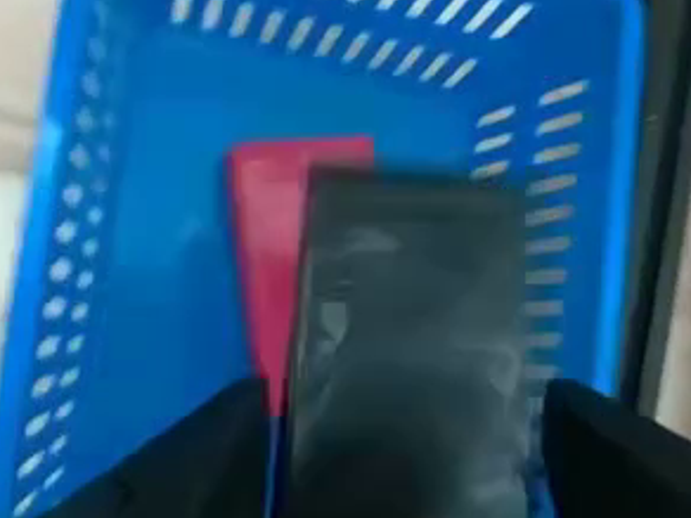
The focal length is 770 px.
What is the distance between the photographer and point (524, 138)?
19.4 cm

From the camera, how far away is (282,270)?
180 mm

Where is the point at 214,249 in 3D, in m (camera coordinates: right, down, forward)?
(-0.033, -0.002, 0.191)

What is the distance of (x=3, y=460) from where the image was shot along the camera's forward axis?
0.114 meters

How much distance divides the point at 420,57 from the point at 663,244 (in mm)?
86

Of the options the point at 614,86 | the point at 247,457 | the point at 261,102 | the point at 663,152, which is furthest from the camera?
the point at 663,152

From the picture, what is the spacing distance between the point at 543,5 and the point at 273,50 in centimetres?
6.8

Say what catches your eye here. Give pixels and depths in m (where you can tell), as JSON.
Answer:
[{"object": "flat black rectangle", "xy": [394, 360]}, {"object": "tray", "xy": [112, 204], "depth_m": 0.182}]

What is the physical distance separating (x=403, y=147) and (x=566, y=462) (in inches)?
4.96

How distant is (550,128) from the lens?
0.185 meters

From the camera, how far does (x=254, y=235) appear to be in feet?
0.592

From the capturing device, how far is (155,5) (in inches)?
7.03

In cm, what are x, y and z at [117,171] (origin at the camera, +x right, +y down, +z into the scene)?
(-5.4, -2.1, 18.2)

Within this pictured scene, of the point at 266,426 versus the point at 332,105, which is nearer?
the point at 266,426

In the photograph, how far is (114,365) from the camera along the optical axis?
18.2 cm

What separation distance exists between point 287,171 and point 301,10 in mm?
37

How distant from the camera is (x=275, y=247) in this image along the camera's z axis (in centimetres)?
18.1

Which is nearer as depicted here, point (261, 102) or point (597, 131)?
point (597, 131)
